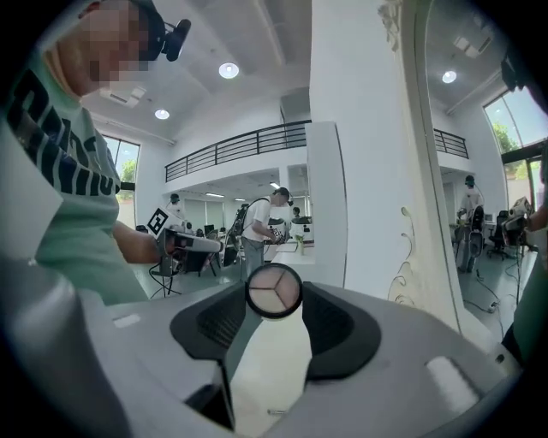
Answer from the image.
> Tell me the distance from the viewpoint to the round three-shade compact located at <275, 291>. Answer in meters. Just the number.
0.10
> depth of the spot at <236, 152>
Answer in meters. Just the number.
3.52
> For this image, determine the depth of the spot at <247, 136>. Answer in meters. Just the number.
3.39
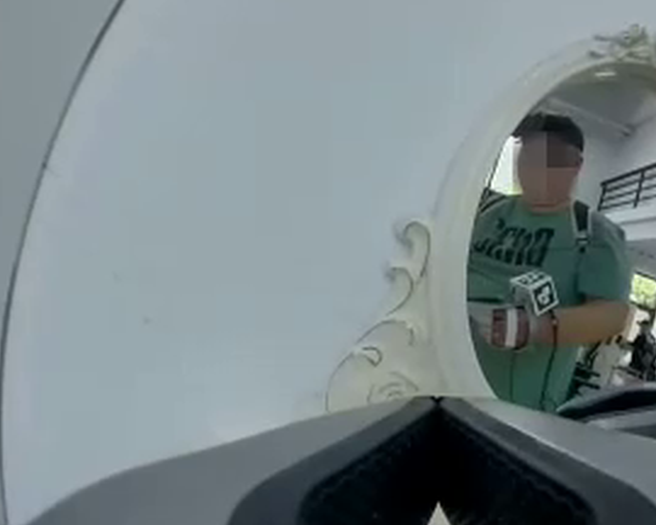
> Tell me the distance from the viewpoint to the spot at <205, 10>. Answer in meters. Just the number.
0.56
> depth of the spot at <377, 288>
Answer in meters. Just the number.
0.48
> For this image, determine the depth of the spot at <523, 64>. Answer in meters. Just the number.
0.41
